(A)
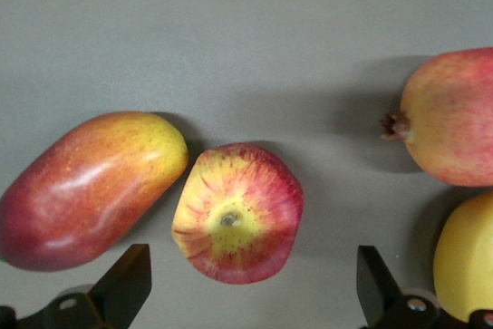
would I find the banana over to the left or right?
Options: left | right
right
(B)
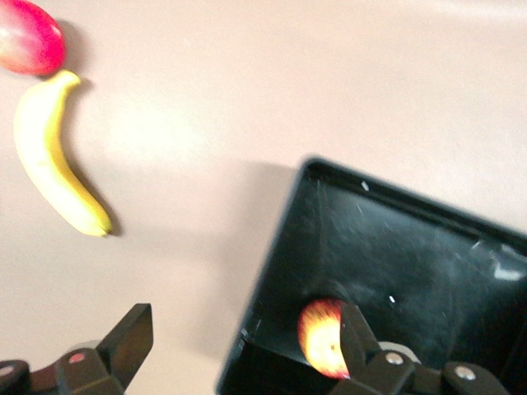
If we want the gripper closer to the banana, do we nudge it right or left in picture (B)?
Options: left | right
left
